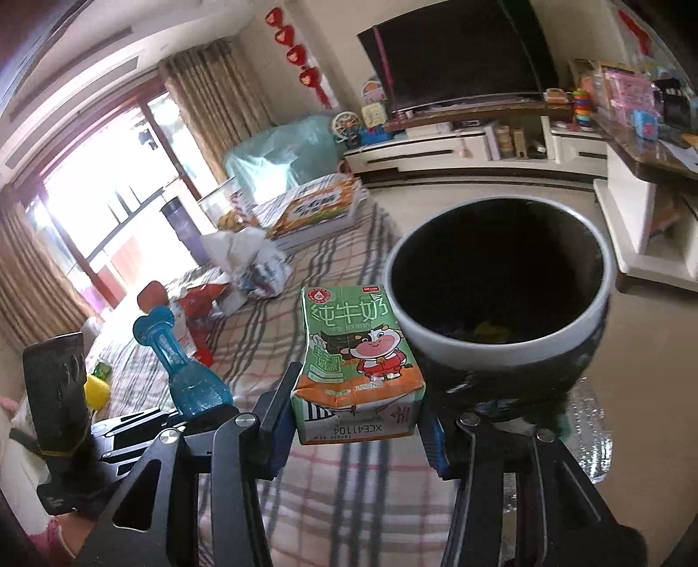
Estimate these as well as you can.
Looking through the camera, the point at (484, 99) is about 112.4 cm away.
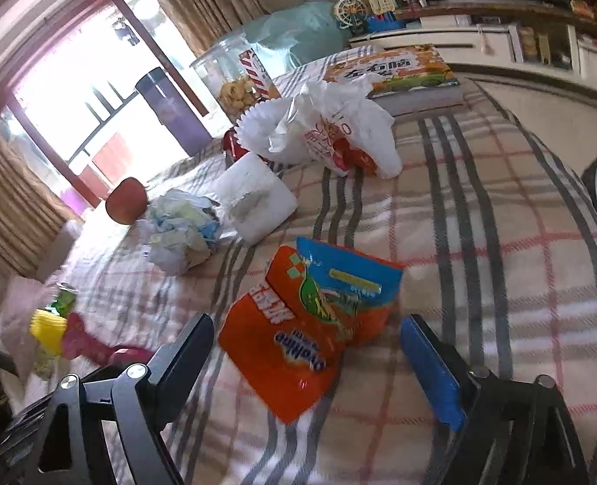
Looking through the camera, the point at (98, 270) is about 37.0 cm away.
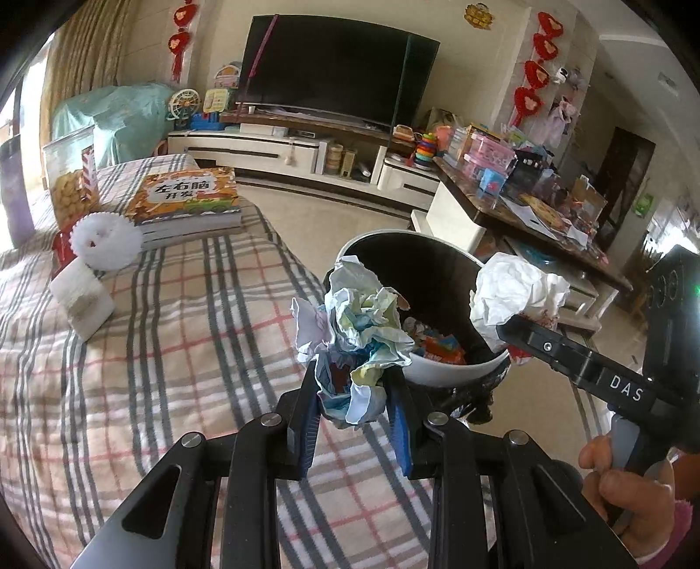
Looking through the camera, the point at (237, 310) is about 19.7 cm away.
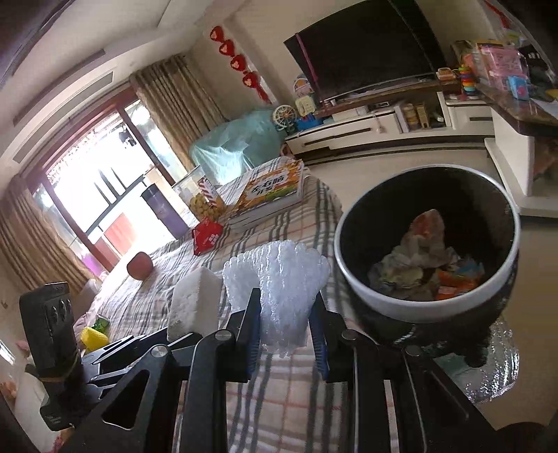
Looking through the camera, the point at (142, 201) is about 319.0 cm away.
